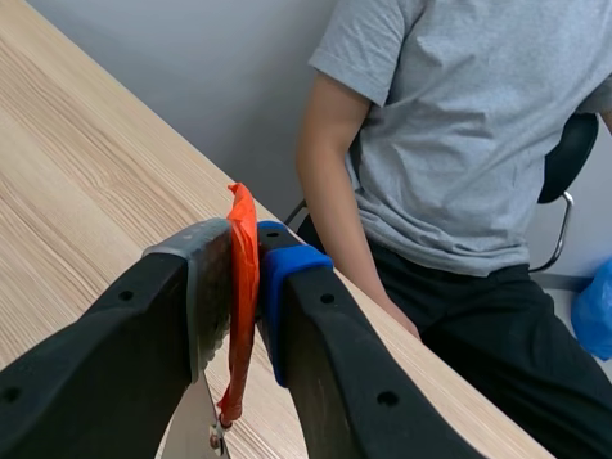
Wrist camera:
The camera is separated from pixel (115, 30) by 848 millimetres.
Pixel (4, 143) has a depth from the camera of 524 millimetres.
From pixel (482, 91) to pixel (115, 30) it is 611 millimetres.
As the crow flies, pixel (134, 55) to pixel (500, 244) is 715 millimetres.
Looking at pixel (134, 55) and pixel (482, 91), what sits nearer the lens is pixel (482, 91).
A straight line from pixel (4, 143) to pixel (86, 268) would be 183 millimetres long.
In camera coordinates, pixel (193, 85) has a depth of 953 millimetres.
